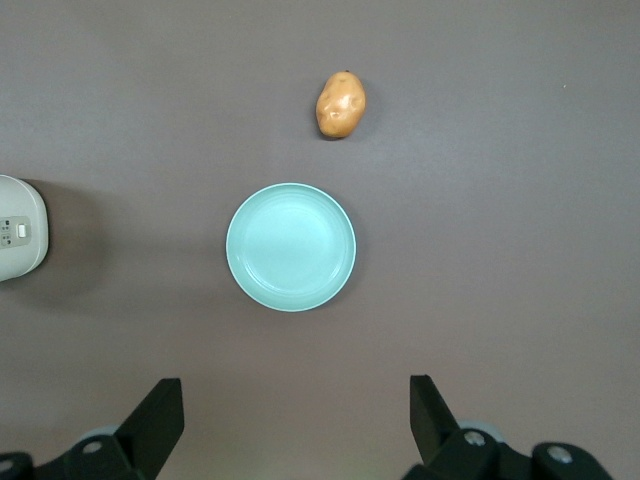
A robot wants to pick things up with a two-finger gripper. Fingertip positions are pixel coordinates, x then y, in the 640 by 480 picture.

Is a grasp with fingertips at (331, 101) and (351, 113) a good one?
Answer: No

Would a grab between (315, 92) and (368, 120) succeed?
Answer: Yes

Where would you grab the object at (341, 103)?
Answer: [[314, 95], [368, 120]]

